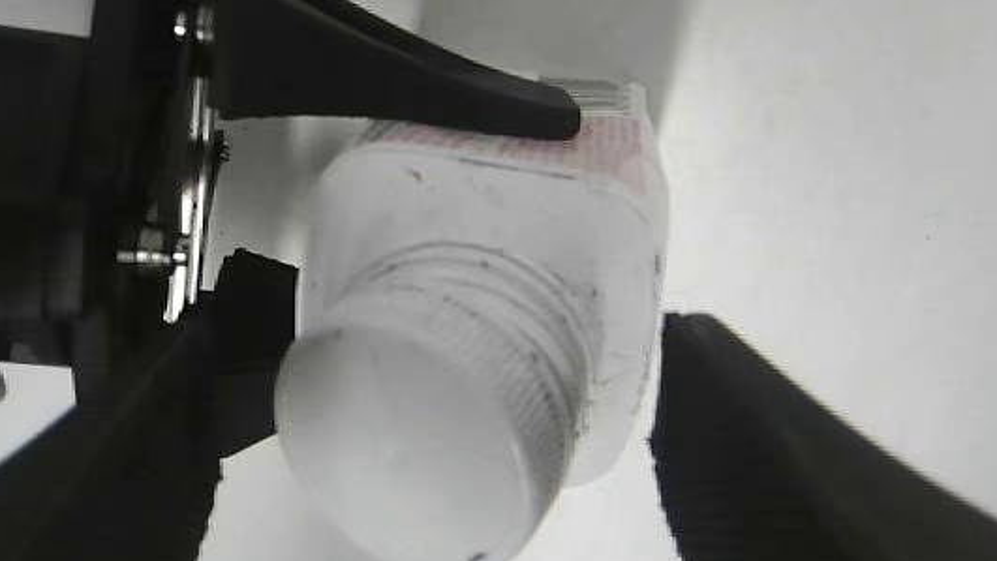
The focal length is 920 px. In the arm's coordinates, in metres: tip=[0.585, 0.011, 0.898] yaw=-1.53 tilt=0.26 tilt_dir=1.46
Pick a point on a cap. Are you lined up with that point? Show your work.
Cap: at (427, 441)
Spot straight below the gripper: (439, 383)
Gap right in the image ≈ 0.001 m
Gap up in the image ≈ -0.005 m
Image right, in the arm's axes = (cos(yaw), sin(yaw)) = (cos(-1.53), sin(-1.53)) = (0.041, -0.999)
Image up, in the arm's axes = (-sin(yaw), cos(yaw)) = (0.999, 0.041)
Move = gap right × image right + gap up × image up = 0.001 × (0.041, -0.999) + (-0.005) × (0.999, 0.041) = (-0.005, -0.001) m
Goal = tip + move = (0.585, 0.011) + (-0.005, -0.001) = (0.580, 0.010) m
Distance to move = √((-0.005)² + (-0.001)²) = 0.005 m
Lined up (within 0.02 m)? 0.005 < 0.02, so yes
